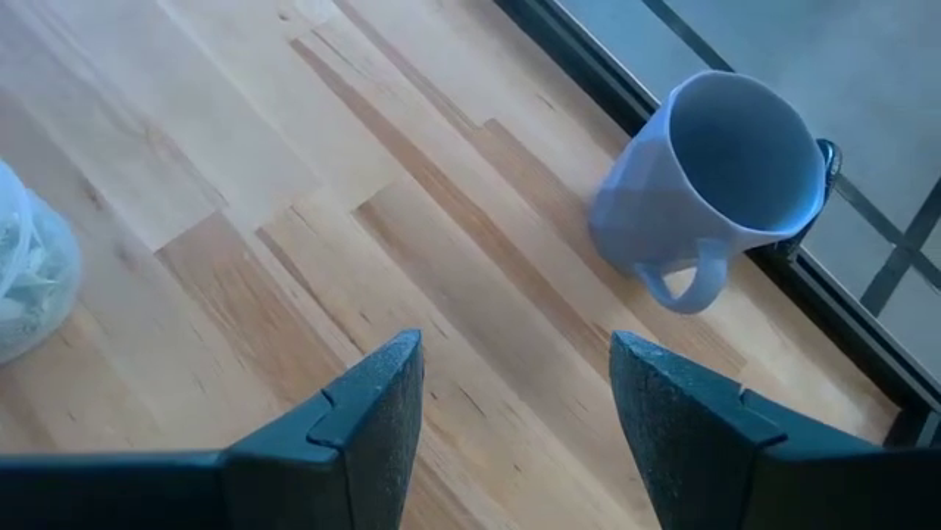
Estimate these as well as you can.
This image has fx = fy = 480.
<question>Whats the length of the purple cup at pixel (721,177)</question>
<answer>It's 115 mm long.</answer>
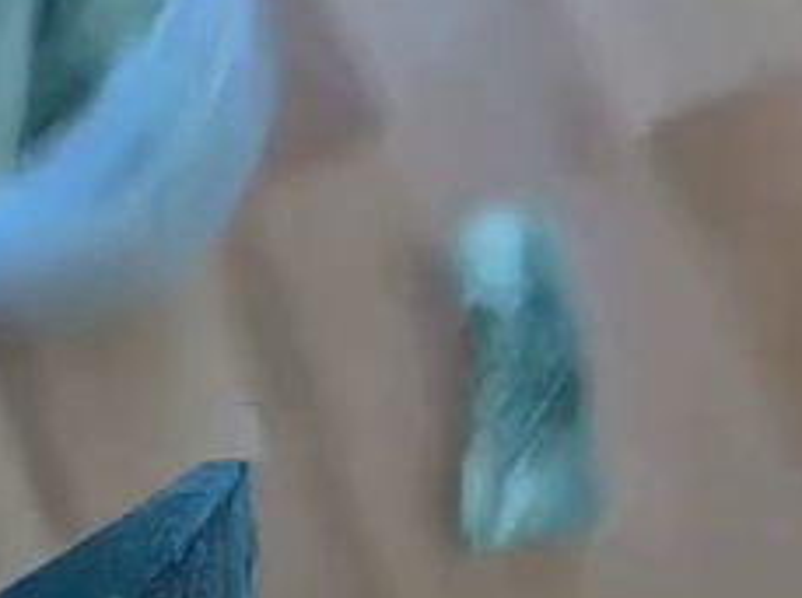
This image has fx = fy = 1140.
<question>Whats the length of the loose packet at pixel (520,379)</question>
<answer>It's 60 mm long.</answer>
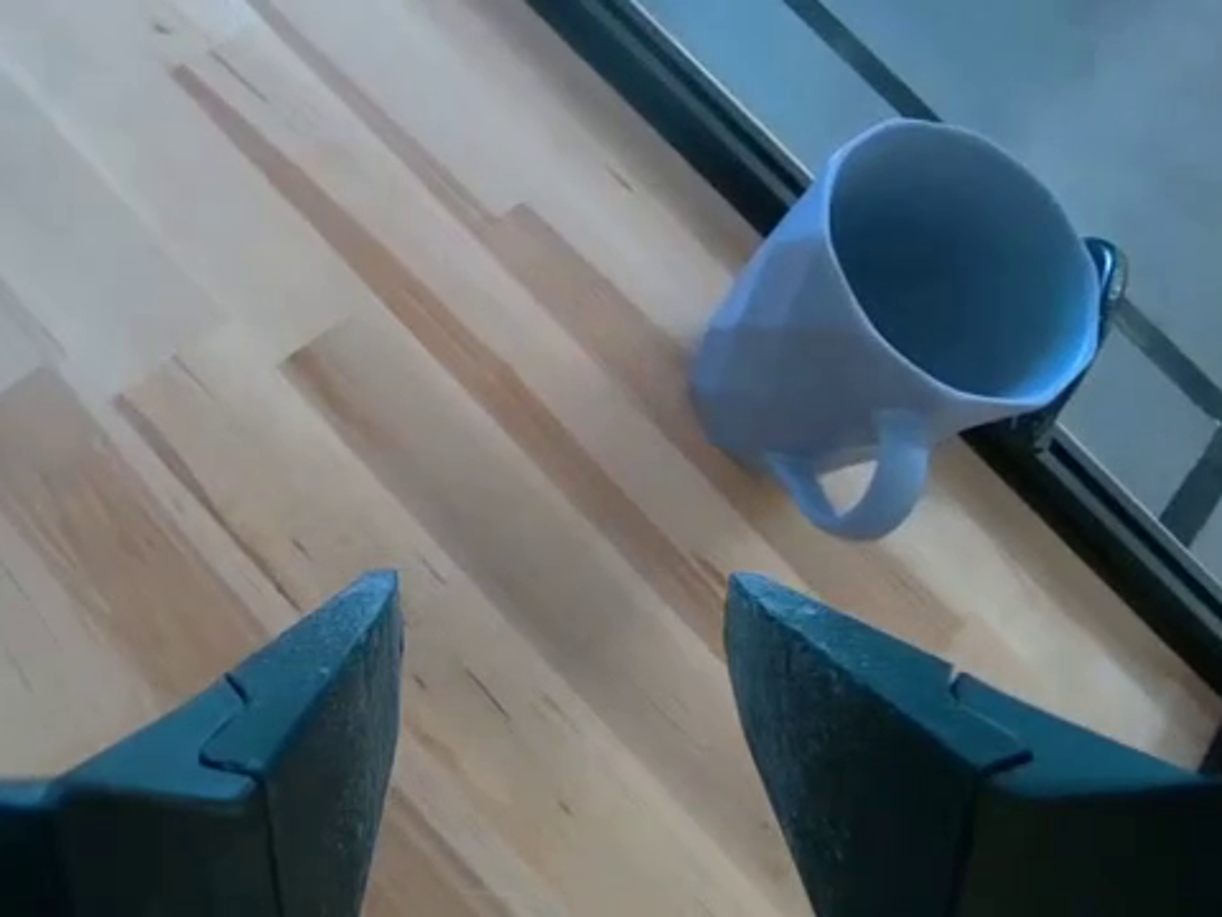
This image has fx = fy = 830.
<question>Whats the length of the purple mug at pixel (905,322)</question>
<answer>It's 114 mm long.</answer>
